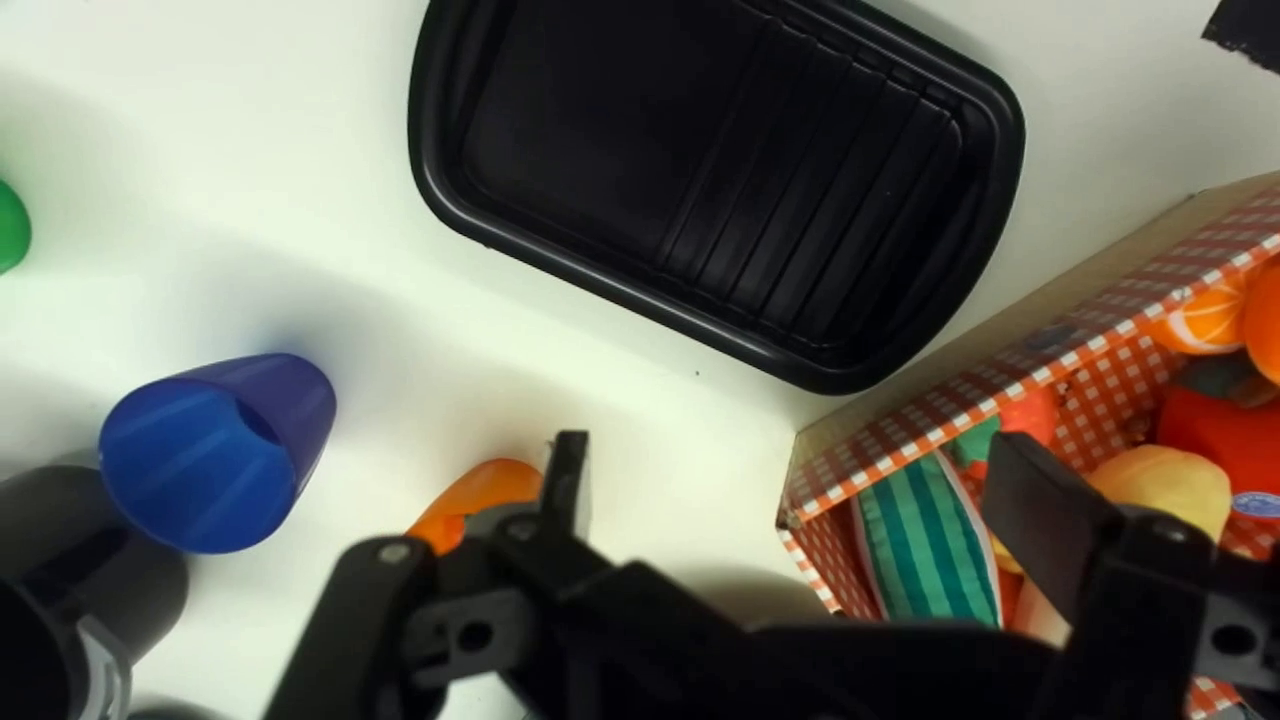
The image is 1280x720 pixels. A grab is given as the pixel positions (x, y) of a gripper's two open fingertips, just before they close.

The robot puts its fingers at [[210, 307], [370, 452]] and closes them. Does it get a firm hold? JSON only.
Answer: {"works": false, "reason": "slips"}

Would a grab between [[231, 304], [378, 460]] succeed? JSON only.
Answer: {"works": false, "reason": "slips"}

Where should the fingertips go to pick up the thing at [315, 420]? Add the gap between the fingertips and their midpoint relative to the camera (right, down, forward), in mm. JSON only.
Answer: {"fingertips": [[155, 364], [302, 517]], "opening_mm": 90, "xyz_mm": [-181, 36, 323]}

